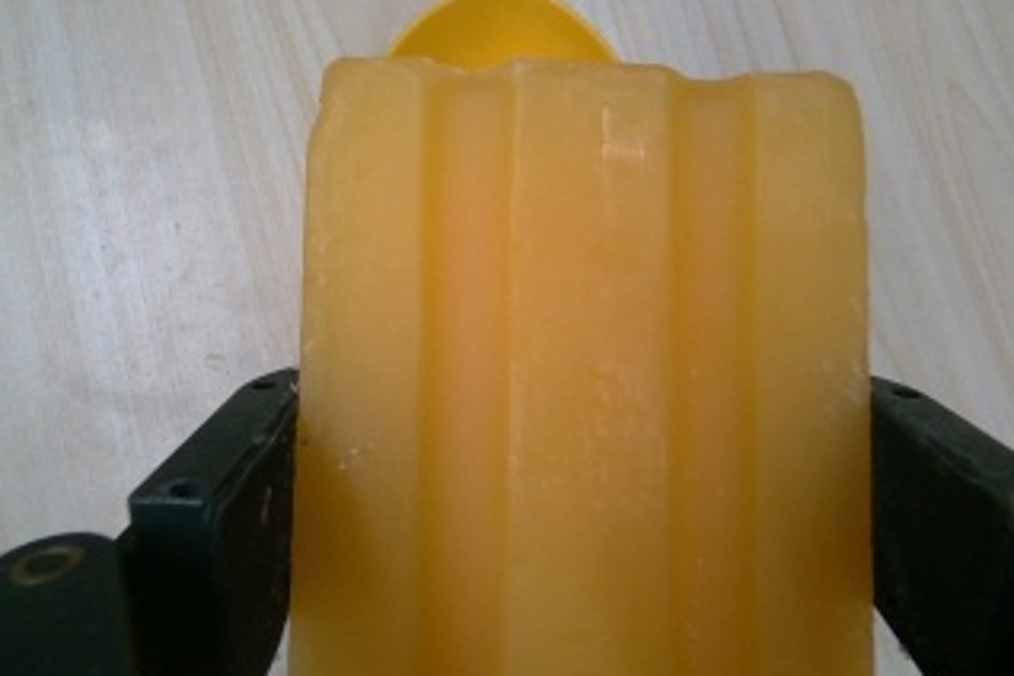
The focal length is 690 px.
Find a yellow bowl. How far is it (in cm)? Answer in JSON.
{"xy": [499, 23], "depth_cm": 15.6}
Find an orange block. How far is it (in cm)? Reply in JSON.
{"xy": [578, 403], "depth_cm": 8.0}
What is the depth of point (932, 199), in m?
0.22
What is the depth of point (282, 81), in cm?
21.0
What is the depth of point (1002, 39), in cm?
22.4
